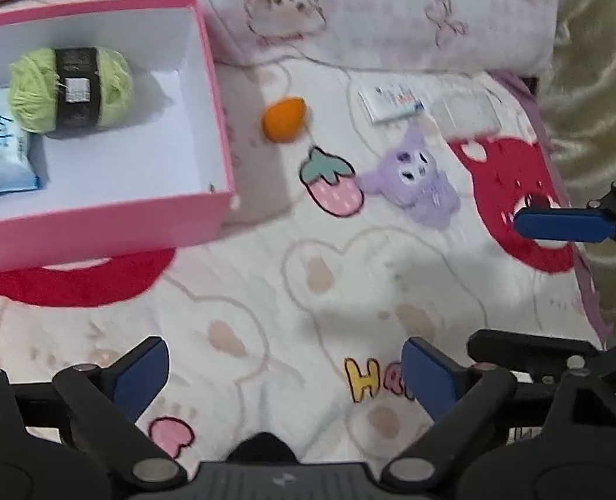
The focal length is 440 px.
The extra depth of the orange sponge at x=285, y=117 over the green yarn ball at x=72, y=89 is 10 cm.
The extra depth of the purple plush at x=414, y=174 over the pink box at x=54, y=247 is 15 cm.
The extra depth of the small white packet at x=390, y=102 over the surface at x=33, y=159 is 14 cm.
